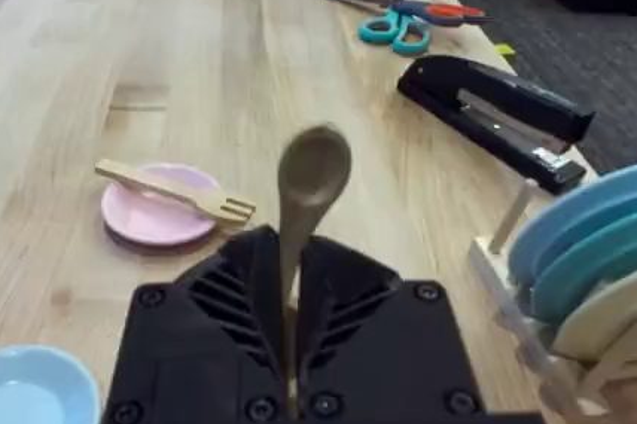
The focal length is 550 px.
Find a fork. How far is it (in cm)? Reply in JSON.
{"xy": [225, 207], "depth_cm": 35.5}
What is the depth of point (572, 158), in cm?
46.5
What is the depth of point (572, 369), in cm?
28.4
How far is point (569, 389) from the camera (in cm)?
27.7
